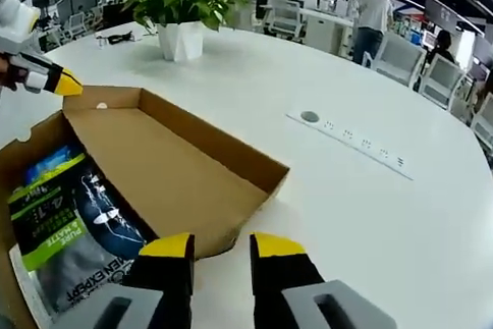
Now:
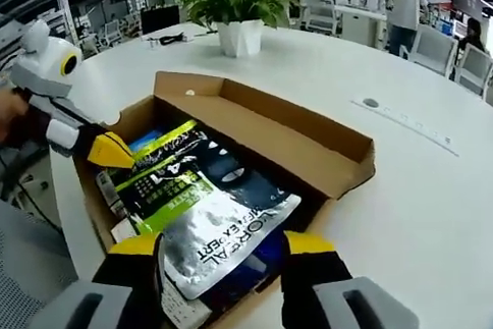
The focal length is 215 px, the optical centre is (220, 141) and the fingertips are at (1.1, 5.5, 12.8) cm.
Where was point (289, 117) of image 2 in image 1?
[203, 140]
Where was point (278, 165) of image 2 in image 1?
[138, 215]
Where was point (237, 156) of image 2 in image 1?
[112, 196]
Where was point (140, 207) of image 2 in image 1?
[25, 240]
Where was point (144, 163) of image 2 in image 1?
[35, 193]
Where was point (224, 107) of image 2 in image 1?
[132, 125]
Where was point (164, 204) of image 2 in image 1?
[44, 240]
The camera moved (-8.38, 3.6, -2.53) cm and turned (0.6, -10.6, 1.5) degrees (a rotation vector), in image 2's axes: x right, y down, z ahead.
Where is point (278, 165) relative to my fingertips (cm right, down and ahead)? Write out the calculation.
Same point in image 1: (138, 215)
Lens distortion: too large to triangulate
Estimated depth ≈ 18.1 cm
Right of the camera = (x - centre x) * depth / focal length = (278 - 220) * 18.1 / 215 = 4.9 cm
Down from the camera = (y - centre y) * depth / focal length = (165 - 141) * 18.1 / 215 = 2.0 cm
From the fingertips = (right, down, depth) - fingertips = (4.9, 2.0, 18.1) - (1.1, 5.5, 12.8) = (3.8, -3.5, 5.3) cm
Would closing now pinch that exact spot? no
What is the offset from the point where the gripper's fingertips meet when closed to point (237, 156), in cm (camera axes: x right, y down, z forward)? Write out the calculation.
Same point in image 1: (112, 196)
Lens distortion: too large to triangulate
Estimated depth ≈ 21.4 cm
Right of the camera = (x - centre x) * depth / focal length = (237 - 220) * 21.4 / 215 = 1.7 cm
Down from the camera = (y - centre y) * depth / focal length = (156 - 141) * 21.4 / 215 = 1.5 cm
From the fingertips = (right, down, depth) - fingertips = (1.7, 1.5, 21.4) - (1.1, 5.5, 12.8) = (0.6, -4.0, 8.6) cm
Would closing now pinch that exact spot? no
